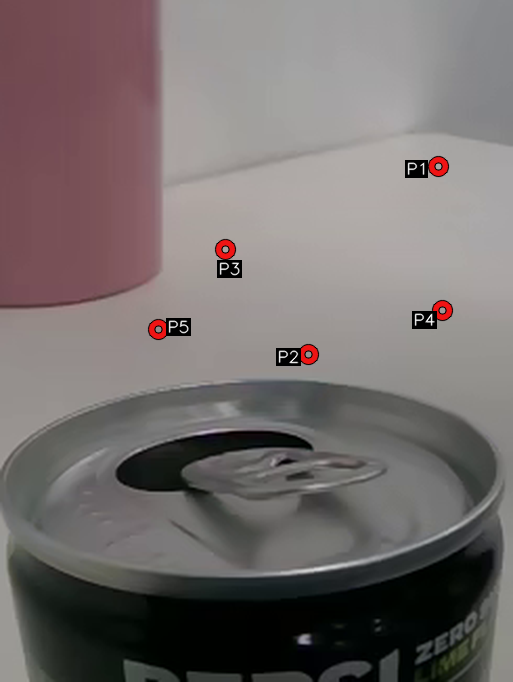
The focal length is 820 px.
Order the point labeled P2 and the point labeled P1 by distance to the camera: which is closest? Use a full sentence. The point labeled P2 and the point labeled P1 differ in depth, and the closer of them is the point labeled P2.
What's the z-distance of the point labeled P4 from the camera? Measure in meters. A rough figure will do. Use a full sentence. The z-distance from the camera to the point labeled P4 is 0.46 metres.
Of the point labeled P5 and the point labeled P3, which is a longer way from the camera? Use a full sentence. Between the point labeled P5 and the point labeled P3, the greater distance from the camera belongs to the point labeled P3.
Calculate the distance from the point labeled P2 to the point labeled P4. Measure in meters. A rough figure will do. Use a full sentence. The distance of the point labeled P2 from the point labeled P4 is about 0.10 metres.
